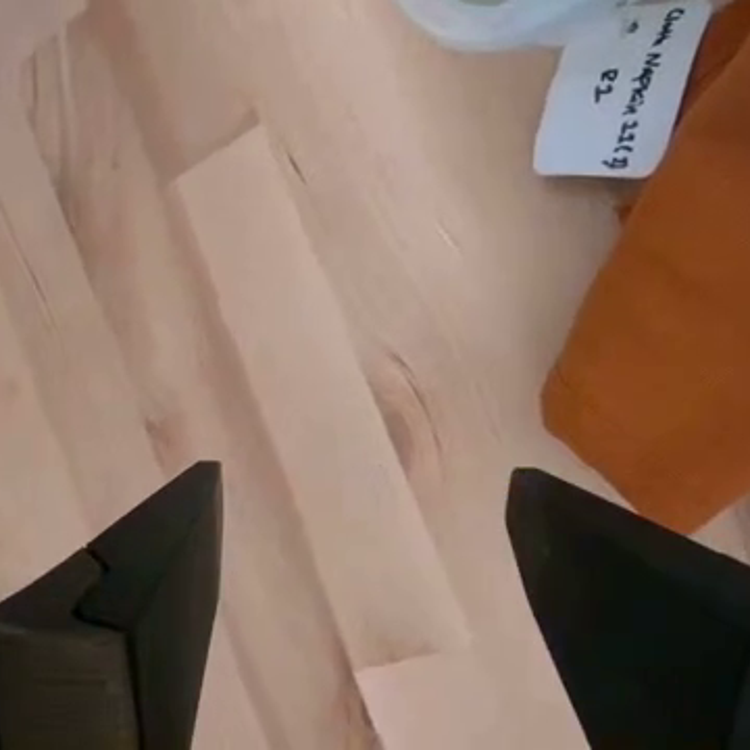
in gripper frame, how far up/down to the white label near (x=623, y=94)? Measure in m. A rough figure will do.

It's 0.06 metres up in the gripper's frame.

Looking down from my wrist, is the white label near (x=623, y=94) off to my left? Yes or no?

no

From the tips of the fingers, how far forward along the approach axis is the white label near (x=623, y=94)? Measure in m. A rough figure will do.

Around 0.10 metres to go.

